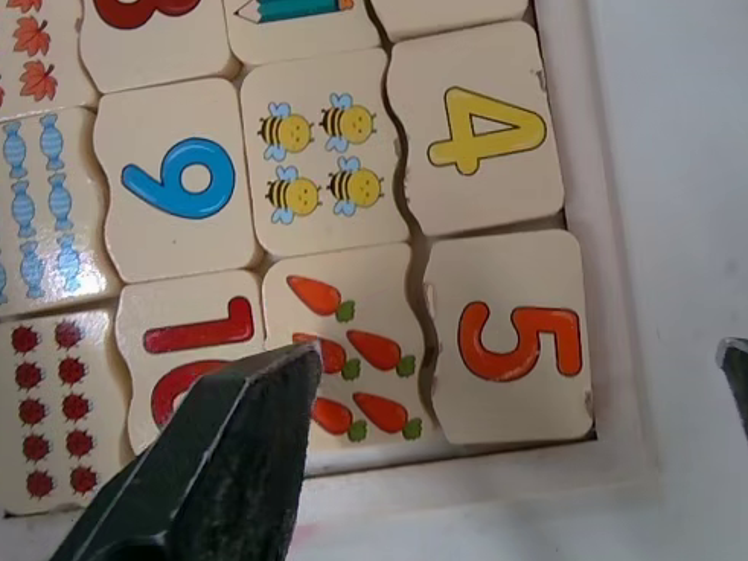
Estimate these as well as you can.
- true width of the tile at pixel x=322, y=136: 28 millimetres.
- the tile at pixel x=322, y=136 observed depth: 109 millimetres.
